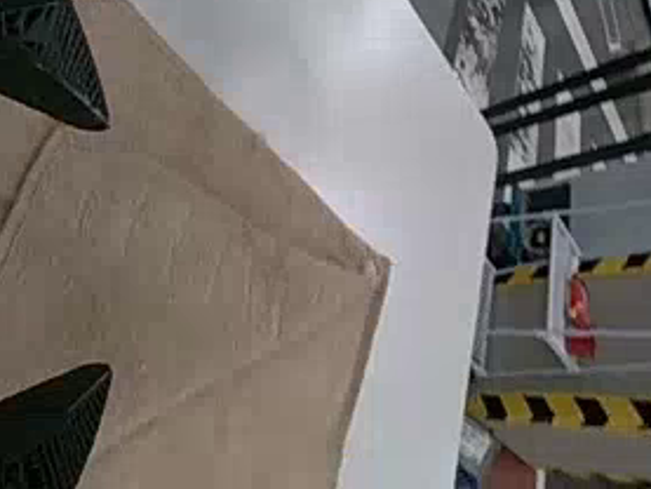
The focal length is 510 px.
How much farther away does point [520, 273] sit than point [635, 452]? Give it in cm. Just the number. 36.1
What's the camera depth reading for point [649, 313]? Give it in cm. Just the number. 200.0
Is point [374, 104] more remote from the camera than point [132, 464]? Return a boolean. True
Point [144, 335] from point [132, 464], distance? Give it in cm. Just the number. 7.1
Depth to point [358, 128], please. Give it in cm. Just the number. 50.9
Let me know the depth of point [144, 335]. Give it in cm. Just the number. 28.6
